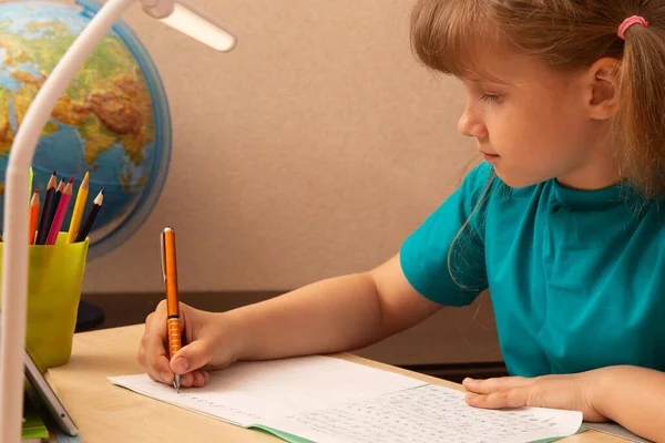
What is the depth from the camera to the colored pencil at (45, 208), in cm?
132.3
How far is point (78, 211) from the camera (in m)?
1.346
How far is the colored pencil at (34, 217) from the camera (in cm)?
132.0
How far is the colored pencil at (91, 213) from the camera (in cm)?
134.9
